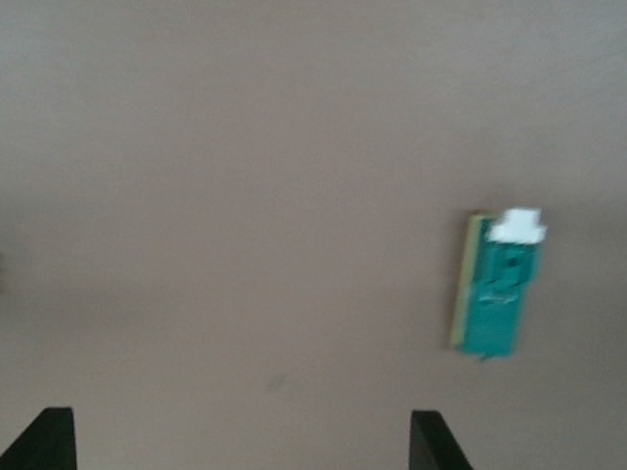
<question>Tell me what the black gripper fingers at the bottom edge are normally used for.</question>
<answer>They are used for grasping and holding objects.</answer>
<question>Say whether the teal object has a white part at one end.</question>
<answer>Yes, the teal object has a white part at one end.</answer>
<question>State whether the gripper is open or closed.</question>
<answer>It is open.</answer>
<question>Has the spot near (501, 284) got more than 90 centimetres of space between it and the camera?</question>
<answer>No.</answer>
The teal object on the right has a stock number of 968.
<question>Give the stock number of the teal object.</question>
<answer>The stock number of the teal object is 968.</answer>
